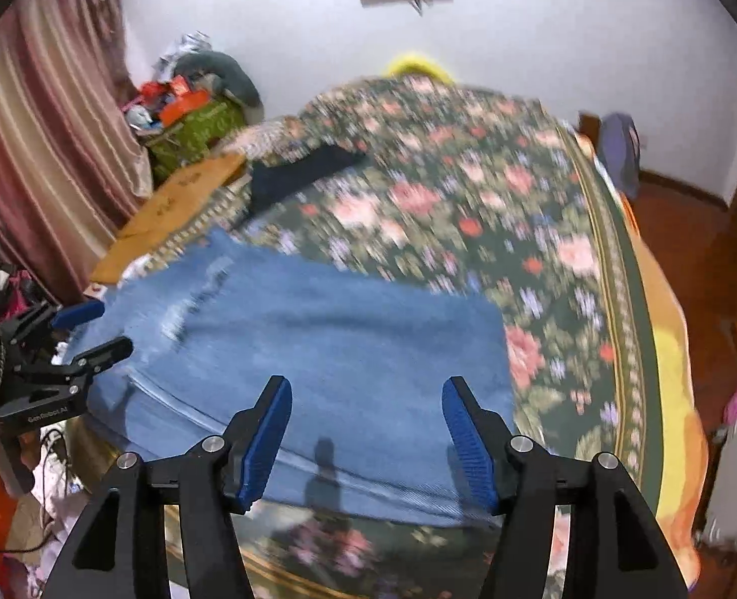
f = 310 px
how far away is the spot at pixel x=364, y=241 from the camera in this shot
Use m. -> 0.330 m
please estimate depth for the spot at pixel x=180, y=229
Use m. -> 0.513 m
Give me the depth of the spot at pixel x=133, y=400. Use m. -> 0.181 m
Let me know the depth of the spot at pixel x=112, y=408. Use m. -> 0.177 m
